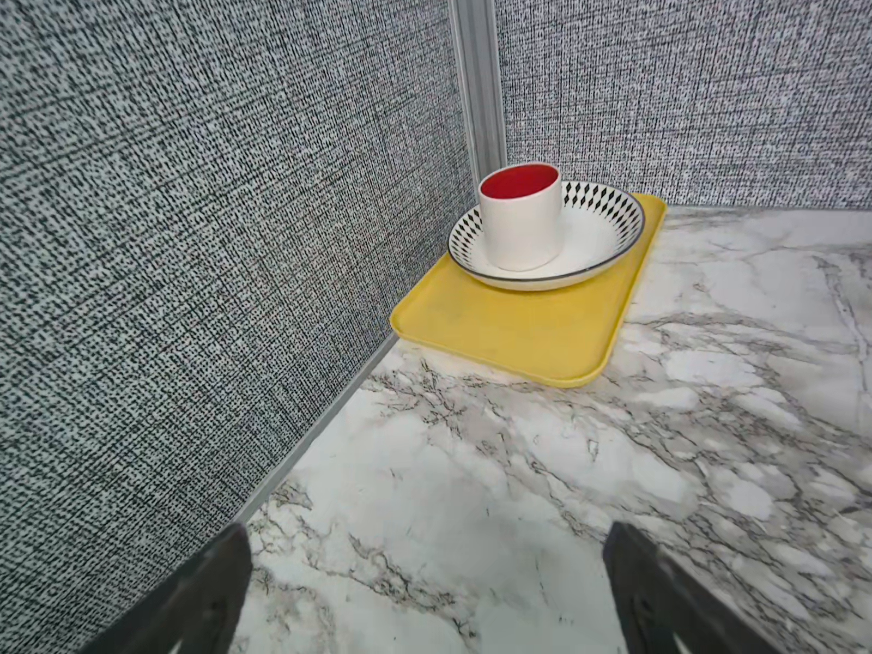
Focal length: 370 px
Operator: Give me the side offset to the red-lined white cup, measured from the fingertips.
Robot: Best guess: 9.1 cm to the right.
Operator: What side-to-side motion aligns the claw with the yellow tray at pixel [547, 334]?
Robot: I'd say 11.2 cm to the right.
Operator: I need the approach-axis distance from the fingertips to the red-lined white cup.
Robot: It's 28.9 cm.
Operator: Going 48 cm along the direction the fingers point: short of the yellow tray still?
Robot: No.
Operator: How much do I need to move up or down, in my own frame, to center the gripper on the red-lined white cup?
Robot: A correction of 3.8 cm up.
